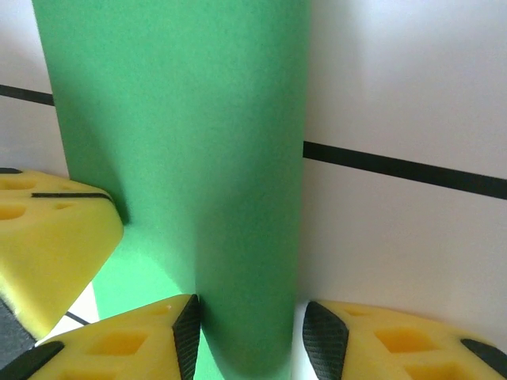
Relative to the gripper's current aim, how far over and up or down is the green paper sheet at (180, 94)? left 19 millimetres and up 60 millimetres
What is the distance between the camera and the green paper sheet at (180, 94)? 73 millimetres
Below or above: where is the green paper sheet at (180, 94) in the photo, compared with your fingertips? above
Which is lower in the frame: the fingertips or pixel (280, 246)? the fingertips
